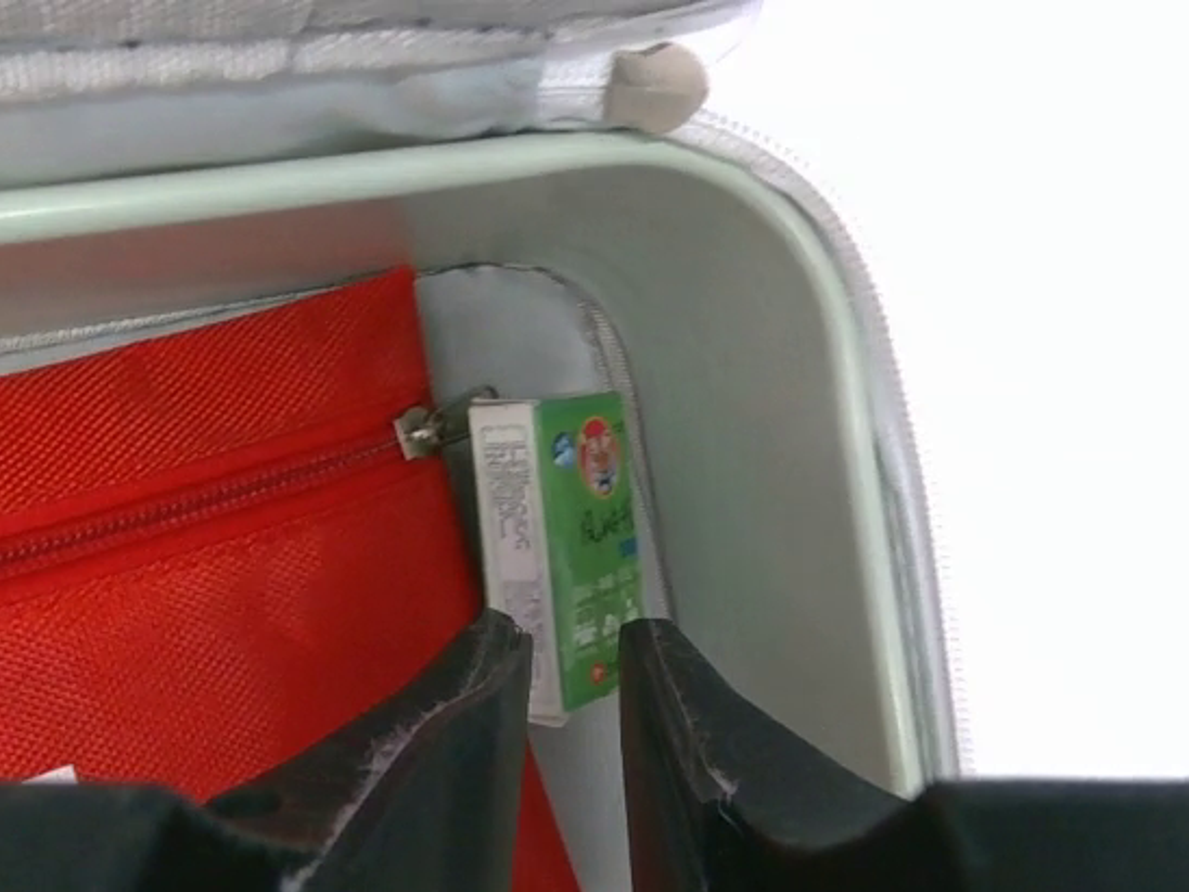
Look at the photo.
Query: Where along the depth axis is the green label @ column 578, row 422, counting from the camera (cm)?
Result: Depth: 16.9 centimetres.
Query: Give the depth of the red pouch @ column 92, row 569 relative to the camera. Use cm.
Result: The red pouch @ column 92, row 569 sits about 14.1 centimetres away.
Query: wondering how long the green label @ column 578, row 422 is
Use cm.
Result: It's 5.2 centimetres long.
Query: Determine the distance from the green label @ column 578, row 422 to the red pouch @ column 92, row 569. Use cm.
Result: I'd say 8.2 centimetres.
